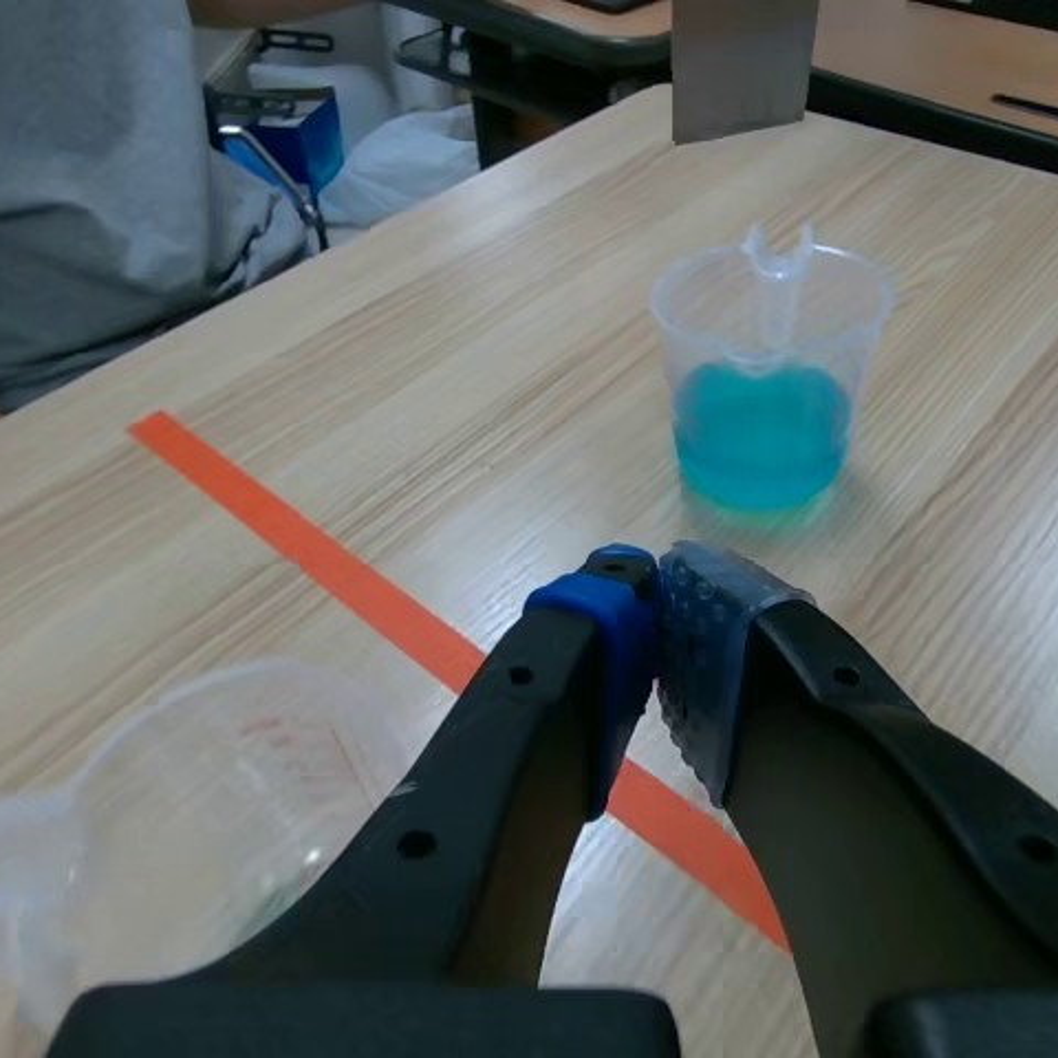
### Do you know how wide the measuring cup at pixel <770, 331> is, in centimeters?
8.2 centimeters.

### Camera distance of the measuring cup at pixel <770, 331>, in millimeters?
395 millimeters.

